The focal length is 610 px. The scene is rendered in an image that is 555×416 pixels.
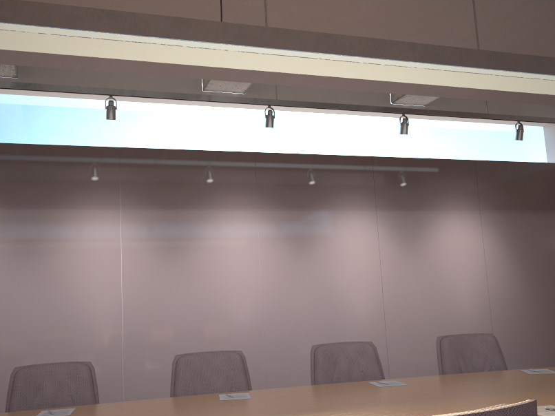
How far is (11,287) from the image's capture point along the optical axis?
6.08 m

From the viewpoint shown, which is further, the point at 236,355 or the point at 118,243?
the point at 118,243

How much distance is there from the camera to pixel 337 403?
9.69ft

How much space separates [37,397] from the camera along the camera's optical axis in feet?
11.8

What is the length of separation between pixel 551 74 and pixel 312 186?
4122 millimetres

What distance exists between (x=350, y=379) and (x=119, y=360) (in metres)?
3.04

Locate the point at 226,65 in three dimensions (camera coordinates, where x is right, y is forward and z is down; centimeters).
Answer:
(-25, 297, -69)

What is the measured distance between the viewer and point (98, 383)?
620 cm

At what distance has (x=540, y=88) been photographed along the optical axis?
357 cm

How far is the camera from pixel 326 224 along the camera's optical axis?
737 cm

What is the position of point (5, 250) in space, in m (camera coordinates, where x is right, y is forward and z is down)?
(-2.74, 6.12, 0.43)

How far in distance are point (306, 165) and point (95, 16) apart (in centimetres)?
493

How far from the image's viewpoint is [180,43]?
273 centimetres

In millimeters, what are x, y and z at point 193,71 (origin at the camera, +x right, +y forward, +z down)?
(-663, 4838, -1076)

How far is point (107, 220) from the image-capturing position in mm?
6504

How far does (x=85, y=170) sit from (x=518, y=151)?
609cm

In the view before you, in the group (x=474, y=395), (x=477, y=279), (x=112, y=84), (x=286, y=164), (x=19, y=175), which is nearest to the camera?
(x=474, y=395)

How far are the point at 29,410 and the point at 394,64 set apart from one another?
2830mm

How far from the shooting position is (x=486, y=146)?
879 centimetres

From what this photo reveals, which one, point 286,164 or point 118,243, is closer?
point 118,243

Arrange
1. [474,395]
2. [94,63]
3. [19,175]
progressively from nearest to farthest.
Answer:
[474,395], [94,63], [19,175]

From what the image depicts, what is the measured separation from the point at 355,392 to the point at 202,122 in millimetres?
4792

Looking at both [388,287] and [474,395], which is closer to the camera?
[474,395]
